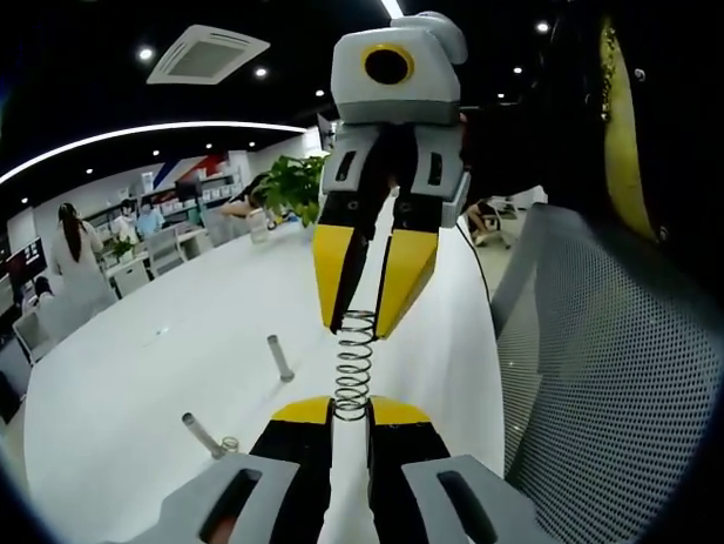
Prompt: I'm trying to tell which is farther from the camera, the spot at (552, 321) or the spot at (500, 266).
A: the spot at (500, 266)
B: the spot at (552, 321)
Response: A

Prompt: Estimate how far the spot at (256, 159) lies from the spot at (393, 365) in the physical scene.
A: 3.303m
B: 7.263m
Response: B

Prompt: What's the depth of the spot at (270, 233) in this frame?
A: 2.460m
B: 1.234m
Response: B

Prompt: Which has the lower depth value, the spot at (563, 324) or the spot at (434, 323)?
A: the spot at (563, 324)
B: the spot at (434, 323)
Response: A

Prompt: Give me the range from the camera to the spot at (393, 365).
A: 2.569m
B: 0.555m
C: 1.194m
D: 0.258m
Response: D

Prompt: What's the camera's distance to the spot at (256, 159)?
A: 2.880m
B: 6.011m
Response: B

